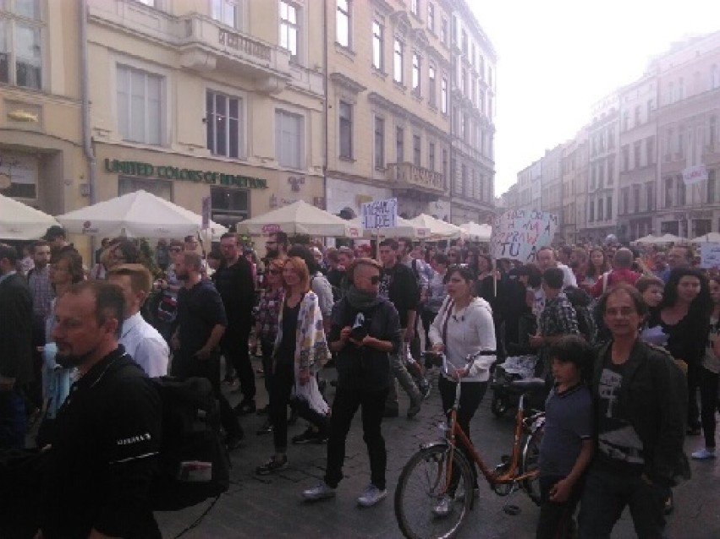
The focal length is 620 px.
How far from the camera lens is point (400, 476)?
12.9 ft

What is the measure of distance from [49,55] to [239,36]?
5.70 metres

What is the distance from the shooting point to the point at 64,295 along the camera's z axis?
7.53ft

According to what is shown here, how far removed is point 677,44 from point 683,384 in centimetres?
6243

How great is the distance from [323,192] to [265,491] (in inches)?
762

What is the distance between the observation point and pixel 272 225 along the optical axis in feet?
45.5

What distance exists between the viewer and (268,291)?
659 cm

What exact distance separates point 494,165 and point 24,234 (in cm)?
4890

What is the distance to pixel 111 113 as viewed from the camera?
15488mm

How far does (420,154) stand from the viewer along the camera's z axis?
3363 centimetres

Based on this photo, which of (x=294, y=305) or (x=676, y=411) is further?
(x=294, y=305)

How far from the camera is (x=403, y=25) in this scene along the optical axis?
1196 inches

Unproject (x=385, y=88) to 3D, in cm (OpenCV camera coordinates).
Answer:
(118, -845, 2872)

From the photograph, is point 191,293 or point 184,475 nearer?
point 184,475

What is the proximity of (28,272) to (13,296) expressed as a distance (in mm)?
3887

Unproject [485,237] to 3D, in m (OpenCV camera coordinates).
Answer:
(4.70, -1.19, 23.16)

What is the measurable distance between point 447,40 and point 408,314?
3428 cm

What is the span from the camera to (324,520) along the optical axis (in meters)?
4.32

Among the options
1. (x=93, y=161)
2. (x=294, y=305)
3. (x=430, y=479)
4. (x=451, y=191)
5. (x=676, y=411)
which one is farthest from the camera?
(x=451, y=191)

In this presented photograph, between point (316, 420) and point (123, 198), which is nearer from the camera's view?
point (316, 420)

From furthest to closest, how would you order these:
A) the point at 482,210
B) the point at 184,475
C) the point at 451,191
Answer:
the point at 482,210 > the point at 451,191 > the point at 184,475

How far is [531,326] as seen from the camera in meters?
7.04

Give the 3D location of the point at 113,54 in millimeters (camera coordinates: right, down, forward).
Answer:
(-6215, -5436, 15558)
